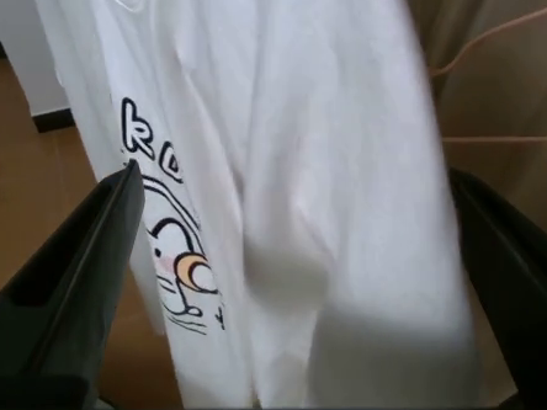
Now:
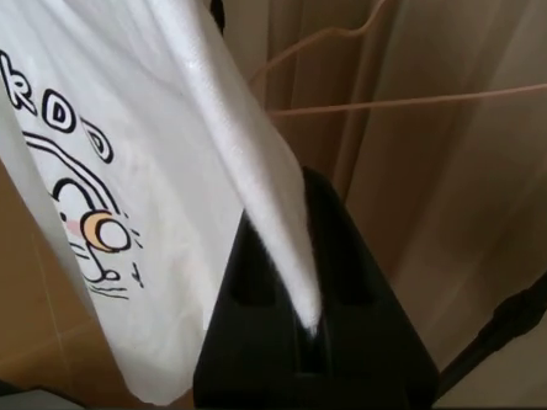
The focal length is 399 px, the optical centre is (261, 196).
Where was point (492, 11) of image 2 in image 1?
out of view
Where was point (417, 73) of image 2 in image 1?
[475, 106]
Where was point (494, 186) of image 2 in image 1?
out of view
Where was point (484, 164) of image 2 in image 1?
[541, 203]
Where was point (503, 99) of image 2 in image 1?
out of view
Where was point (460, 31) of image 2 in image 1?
[525, 69]
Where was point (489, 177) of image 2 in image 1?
[544, 217]
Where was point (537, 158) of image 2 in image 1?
out of view
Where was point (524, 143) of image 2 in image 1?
out of view
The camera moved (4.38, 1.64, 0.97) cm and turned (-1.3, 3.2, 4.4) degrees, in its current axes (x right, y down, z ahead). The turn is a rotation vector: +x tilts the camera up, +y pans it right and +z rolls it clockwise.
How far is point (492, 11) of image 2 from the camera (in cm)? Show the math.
In image 1: out of view, so can't triangulate
Estimated depth ≈ 52.6 cm
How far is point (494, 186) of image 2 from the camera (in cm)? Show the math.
In image 1: out of view, so can't triangulate
Estimated depth ≈ 62.6 cm
